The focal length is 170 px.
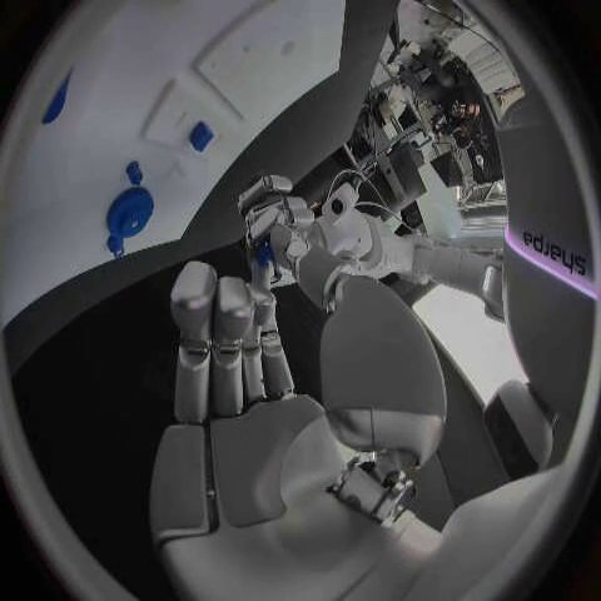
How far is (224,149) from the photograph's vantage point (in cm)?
19.2

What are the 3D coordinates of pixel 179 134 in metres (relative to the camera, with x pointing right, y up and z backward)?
(-0.115, 0.131, -0.112)

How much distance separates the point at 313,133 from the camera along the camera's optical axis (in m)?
0.332

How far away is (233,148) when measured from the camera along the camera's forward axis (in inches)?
8.03

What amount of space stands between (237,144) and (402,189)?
1.234 meters

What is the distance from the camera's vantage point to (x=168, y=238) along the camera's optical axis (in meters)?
0.260

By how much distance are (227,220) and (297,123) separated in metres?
0.301

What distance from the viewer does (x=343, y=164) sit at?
1.168 meters

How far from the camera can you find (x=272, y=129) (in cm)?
22.8

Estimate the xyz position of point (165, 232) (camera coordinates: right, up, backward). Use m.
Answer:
(-0.230, 0.096, -0.237)

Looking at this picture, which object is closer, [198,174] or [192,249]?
[198,174]

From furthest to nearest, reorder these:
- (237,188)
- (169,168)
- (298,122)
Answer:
1. (237,188)
2. (298,122)
3. (169,168)

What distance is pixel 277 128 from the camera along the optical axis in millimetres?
234

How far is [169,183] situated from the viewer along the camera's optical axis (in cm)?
16.1

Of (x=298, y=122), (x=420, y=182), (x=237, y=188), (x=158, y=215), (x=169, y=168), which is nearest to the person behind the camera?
(x=169, y=168)

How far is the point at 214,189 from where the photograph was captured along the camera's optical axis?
0.269 metres

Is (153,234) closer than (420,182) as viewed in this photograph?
Yes

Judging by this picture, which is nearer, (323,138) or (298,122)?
(298,122)

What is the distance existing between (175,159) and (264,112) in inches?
5.11

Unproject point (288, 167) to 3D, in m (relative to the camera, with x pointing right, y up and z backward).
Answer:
(-0.020, 0.311, -0.434)

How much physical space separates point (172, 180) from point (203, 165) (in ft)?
0.161

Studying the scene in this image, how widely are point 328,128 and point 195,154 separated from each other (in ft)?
1.170

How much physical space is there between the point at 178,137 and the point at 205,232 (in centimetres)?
31.4
